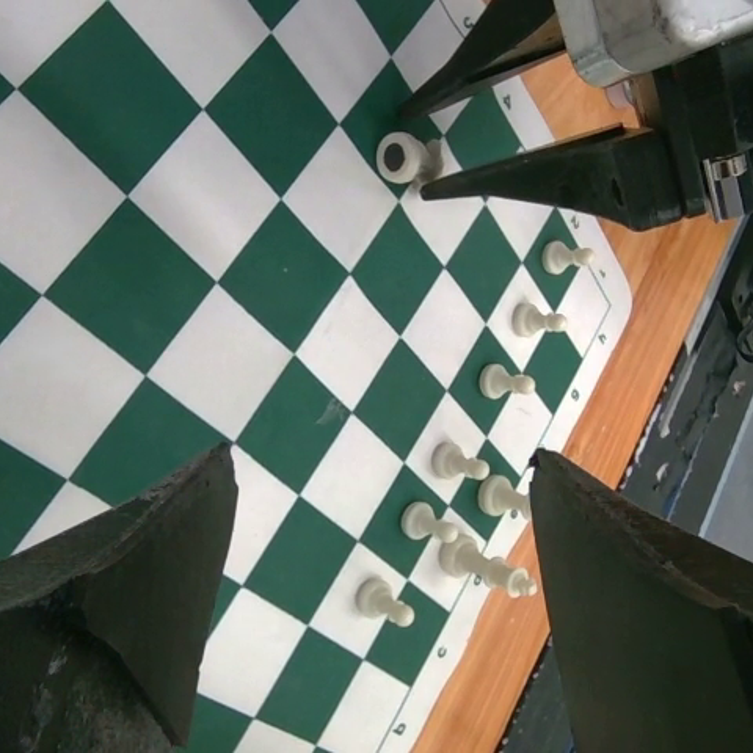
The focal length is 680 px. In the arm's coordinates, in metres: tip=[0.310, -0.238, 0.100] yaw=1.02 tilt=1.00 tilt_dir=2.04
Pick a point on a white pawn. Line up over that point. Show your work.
White pawn: at (378, 604)
Spot straight below the gripper: (204, 413)
Error right in the picture ~ 0.071 m
Error up in the picture ~ -0.082 m
Picture right, in the arm's axes = (cos(yaw), sin(yaw)) = (cos(1.02), sin(1.02)) = (0.523, 0.852)
Picture up, in the arm's axes = (-sin(yaw), cos(yaw)) = (-0.852, 0.523)
Move = error right * picture right + error up * picture up = 0.071 * (0.523, 0.852) + (-0.082) * (-0.852, 0.523) = (0.107, 0.018) m
Goal = tip + move = (0.310, -0.238) + (0.107, 0.018) = (0.417, -0.220) m
Distance to move = sqrt(0.107**2 + 0.018**2) = 0.109 m
Already lined up (within 0.02 m)? 0.109 >= 0.02, so no
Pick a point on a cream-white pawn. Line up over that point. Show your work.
Cream-white pawn: at (499, 383)
Spot straight below the gripper: (204, 413)
Error right in the picture ~ 0.138 m
Error up in the picture ~ 0.003 m
Picture right, in the arm's axes = (cos(yaw), sin(yaw)) = (cos(1.02), sin(1.02)) = (0.523, 0.852)
Picture up, in the arm's axes = (-sin(yaw), cos(yaw)) = (-0.852, 0.523)
Move = error right * picture right + error up * picture up = 0.138 * (0.523, 0.852) + 0.003 * (-0.852, 0.523) = (0.070, 0.119) m
Goal = tip + move = (0.310, -0.238) + (0.070, 0.119) = (0.380, -0.119) m
Distance to move = sqrt(0.070**2 + 0.119**2) = 0.138 m
Already lined up (within 0.02 m)? 0.138 >= 0.02, so no
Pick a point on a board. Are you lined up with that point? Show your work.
Board: at (79, 265)
Spot straight below the gripper: (204, 413)
Error right in the picture ~ -0.038 m
Error up in the picture ~ 0.045 m
Picture right, in the arm's axes = (cos(yaw), sin(yaw)) = (cos(1.02), sin(1.02)) = (0.523, 0.852)
Picture up, in the arm's axes = (-sin(yaw), cos(yaw)) = (-0.852, 0.523)
Move = error right * picture right + error up * picture up = -0.038 * (0.523, 0.852) + 0.045 * (-0.852, 0.523) = (-0.058, -0.009) m
Goal = tip + move = (0.310, -0.238) + (-0.058, -0.009) = (0.252, -0.247) m
Distance to move = sqrt((-0.058)**2 + (-0.009)**2) = 0.059 m
Lined up (within 0.02 m)? 0.059 >= 0.02, so no
